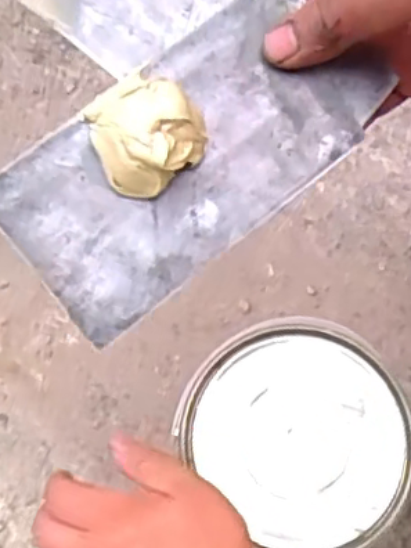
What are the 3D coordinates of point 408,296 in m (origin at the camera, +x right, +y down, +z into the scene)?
(0.185, 0.020, 0.729)

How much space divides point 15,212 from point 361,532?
0.332m

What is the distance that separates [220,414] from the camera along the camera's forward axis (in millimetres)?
547

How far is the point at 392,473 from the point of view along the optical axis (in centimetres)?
52.5

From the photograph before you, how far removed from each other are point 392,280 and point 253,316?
132 mm

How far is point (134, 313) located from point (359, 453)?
0.294 meters

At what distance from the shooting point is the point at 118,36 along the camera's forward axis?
1.005 feet

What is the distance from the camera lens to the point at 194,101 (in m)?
0.304

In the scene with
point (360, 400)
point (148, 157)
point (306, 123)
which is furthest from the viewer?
point (360, 400)

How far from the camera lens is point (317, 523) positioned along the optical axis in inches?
20.62

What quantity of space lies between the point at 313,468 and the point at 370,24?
1.104 ft

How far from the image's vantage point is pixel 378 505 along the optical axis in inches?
20.42

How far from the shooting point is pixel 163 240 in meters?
0.295

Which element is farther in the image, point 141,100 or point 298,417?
point 298,417

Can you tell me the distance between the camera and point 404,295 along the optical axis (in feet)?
2.394

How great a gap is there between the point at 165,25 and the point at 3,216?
0.096m

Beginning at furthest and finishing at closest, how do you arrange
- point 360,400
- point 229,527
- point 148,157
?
point 360,400, point 229,527, point 148,157

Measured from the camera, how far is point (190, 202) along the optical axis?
0.974ft

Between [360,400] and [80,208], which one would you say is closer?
[80,208]

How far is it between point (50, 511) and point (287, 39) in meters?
0.334

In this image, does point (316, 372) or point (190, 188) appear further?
point (316, 372)

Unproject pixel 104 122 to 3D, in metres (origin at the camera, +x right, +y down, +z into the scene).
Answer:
(-0.036, -0.055, 0.289)

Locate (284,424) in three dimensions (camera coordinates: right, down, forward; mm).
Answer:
(53, 100, 544)
